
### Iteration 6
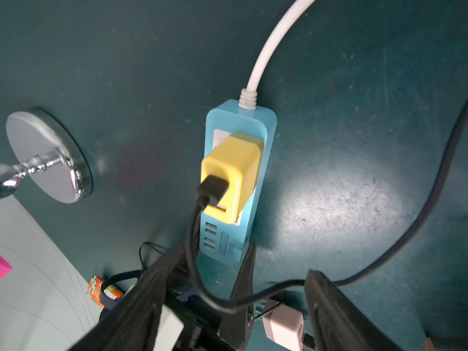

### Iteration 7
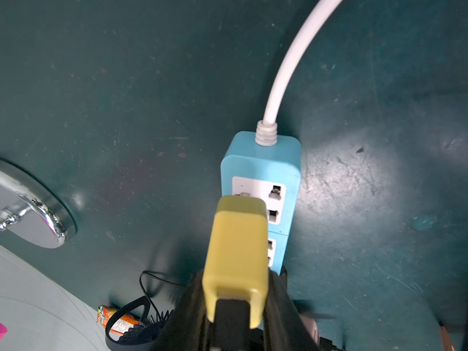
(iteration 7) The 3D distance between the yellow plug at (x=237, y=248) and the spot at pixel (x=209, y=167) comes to 9.5 cm.
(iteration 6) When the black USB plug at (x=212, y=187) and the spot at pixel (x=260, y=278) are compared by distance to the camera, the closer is the black USB plug at (x=212, y=187).
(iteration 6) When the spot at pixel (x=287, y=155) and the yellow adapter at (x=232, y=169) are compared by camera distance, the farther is the spot at pixel (x=287, y=155).
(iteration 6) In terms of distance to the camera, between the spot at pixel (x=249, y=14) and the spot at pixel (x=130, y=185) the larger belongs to the spot at pixel (x=130, y=185).
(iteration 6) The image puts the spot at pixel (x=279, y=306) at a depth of 24.7 cm.
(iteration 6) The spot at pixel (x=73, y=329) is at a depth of 50.7 cm.
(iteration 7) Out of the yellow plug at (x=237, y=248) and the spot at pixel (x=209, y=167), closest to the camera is the yellow plug at (x=237, y=248).
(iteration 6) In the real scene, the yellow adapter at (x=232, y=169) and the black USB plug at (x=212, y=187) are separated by 1.5 cm, point to point.
